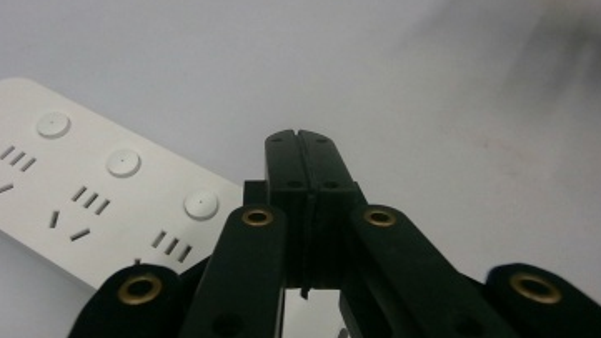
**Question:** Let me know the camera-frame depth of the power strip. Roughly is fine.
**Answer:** 6 inches

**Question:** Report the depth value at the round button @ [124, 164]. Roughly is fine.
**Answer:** 7 inches

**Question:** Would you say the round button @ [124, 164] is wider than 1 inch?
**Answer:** nope

